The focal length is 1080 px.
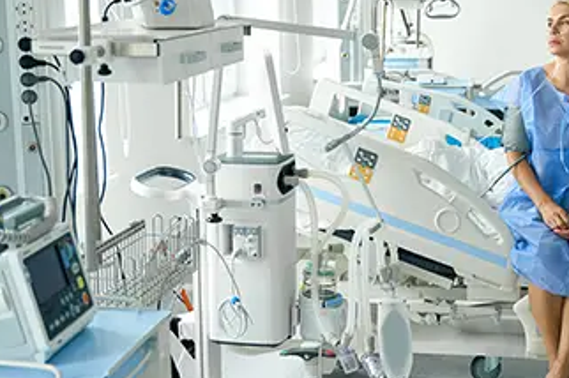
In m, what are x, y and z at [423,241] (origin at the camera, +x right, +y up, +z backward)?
(0.44, -0.17, -3.40)

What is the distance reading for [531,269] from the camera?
132 inches

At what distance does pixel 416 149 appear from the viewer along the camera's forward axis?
4260 millimetres

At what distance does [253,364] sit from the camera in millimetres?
4155

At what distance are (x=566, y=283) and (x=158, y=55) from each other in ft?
5.77

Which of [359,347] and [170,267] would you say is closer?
[170,267]

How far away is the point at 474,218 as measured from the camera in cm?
359

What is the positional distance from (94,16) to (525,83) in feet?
5.85

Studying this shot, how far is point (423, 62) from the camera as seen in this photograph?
765 cm

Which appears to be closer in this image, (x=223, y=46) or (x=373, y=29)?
(x=223, y=46)

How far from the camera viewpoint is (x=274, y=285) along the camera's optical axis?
2.98 metres

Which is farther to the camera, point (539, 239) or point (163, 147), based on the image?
point (163, 147)

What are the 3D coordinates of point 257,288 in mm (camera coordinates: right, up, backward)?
(-74, -273, -2979)

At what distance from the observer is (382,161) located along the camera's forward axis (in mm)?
3431

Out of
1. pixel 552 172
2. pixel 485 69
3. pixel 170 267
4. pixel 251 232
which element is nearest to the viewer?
pixel 170 267

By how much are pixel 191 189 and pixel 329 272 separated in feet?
2.14

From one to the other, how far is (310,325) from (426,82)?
3.72 m

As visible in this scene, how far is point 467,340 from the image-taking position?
11.7ft

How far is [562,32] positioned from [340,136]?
0.80 m

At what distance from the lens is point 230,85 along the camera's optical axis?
274 inches

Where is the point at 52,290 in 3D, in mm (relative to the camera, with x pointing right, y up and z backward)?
(-394, -173, -1880)

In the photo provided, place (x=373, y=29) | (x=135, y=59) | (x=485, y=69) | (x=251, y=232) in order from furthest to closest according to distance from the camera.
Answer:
(x=485, y=69) > (x=373, y=29) > (x=251, y=232) > (x=135, y=59)

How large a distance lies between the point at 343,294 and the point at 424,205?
1.27 feet
